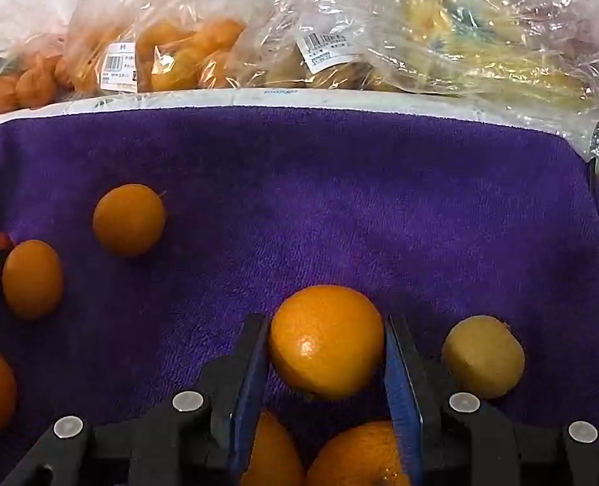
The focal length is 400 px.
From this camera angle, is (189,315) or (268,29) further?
(268,29)

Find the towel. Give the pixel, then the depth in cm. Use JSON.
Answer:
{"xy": [319, 199], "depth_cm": 18.1}

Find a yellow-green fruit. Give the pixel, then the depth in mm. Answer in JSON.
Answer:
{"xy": [483, 356], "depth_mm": 109}

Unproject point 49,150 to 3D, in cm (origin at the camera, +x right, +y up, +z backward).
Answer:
(-15.5, 5.5, -20.9)

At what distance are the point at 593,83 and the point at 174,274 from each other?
0.213 m

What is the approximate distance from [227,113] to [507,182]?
0.132 m

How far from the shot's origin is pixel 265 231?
0.175m

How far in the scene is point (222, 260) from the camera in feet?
0.556

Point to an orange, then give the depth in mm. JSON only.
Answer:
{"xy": [327, 340], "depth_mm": 103}

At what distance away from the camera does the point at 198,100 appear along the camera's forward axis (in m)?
0.196

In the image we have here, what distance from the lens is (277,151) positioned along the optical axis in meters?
0.184

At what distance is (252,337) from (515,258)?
0.350 ft

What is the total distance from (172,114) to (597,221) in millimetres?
197

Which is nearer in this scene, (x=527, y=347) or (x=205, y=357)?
(x=527, y=347)

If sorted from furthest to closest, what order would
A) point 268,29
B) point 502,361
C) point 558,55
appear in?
point 268,29, point 558,55, point 502,361

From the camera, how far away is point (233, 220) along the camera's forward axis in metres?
0.181

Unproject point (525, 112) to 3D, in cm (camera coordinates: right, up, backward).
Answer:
(10.3, 6.0, -15.7)

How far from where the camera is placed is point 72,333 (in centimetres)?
15.5

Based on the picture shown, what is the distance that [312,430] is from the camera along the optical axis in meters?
0.123

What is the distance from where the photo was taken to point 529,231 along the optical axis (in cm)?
14.2
